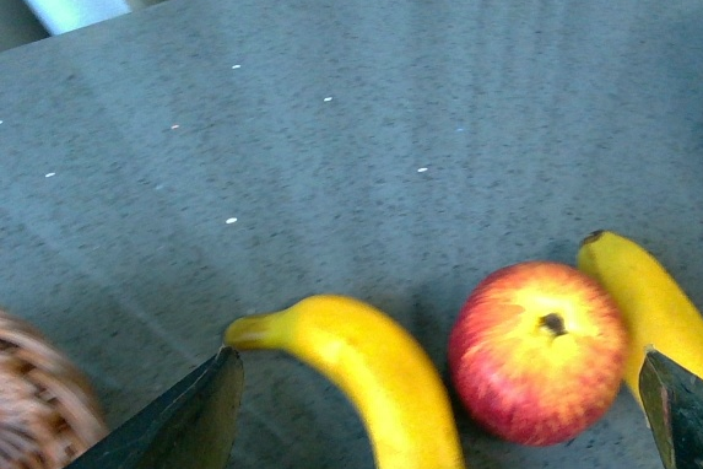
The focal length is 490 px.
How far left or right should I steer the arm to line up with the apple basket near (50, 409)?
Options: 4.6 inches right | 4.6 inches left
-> 4.6 inches left
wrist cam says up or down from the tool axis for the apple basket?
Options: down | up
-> down
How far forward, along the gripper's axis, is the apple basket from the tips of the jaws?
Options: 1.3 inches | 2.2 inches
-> 1.3 inches
